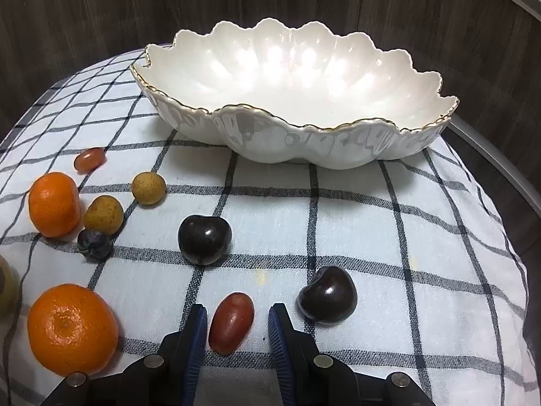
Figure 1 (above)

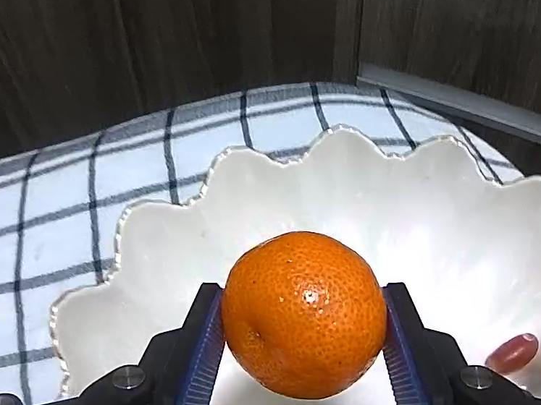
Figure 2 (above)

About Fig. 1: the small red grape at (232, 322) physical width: 0.7 inches
